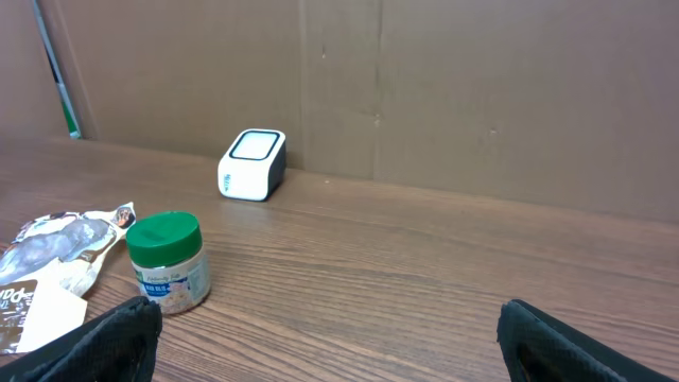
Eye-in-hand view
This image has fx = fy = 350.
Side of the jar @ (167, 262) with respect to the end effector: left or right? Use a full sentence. The side of the gripper that the jar @ (167, 262) is on is the left.
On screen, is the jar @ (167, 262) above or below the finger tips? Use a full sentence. The jar @ (167, 262) appears above the finger tips in the picture.
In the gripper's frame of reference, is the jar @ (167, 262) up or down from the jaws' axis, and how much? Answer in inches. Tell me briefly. Move the gripper 4.7 inches down.
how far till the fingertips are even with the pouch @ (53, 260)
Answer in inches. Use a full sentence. Moving straight along its axis, the tool tip reaches the level of the pouch @ (53, 260) after 8.9 inches.
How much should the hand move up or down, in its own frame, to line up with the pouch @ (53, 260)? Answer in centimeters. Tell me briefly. It's 15.0 centimeters down.
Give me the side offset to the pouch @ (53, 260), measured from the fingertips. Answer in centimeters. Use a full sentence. With respect to the gripper tips, the lateral displacement of the pouch @ (53, 260) is 30.5 centimeters to the left.
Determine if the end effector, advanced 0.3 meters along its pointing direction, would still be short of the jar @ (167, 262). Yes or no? No.
